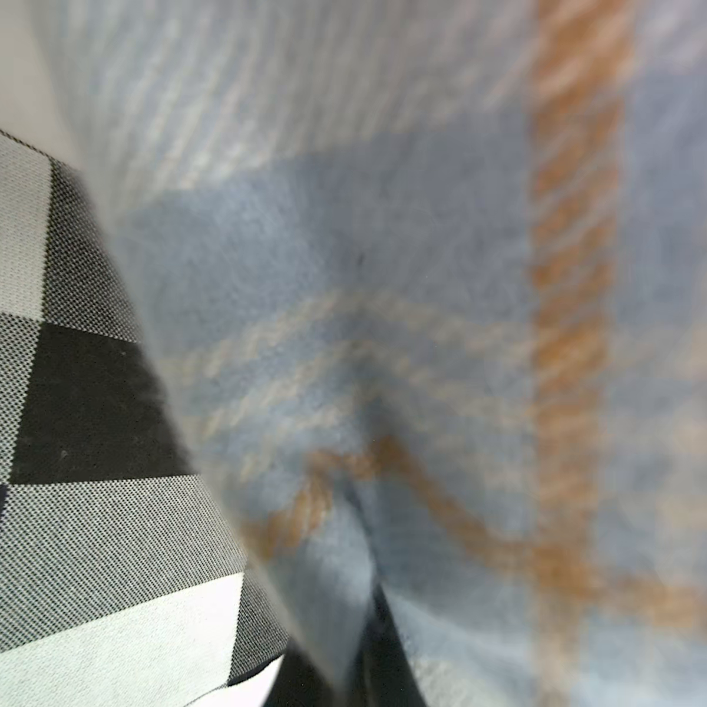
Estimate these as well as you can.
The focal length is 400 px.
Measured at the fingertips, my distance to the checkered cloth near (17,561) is 18.7 cm.
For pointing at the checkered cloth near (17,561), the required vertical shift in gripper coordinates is down.
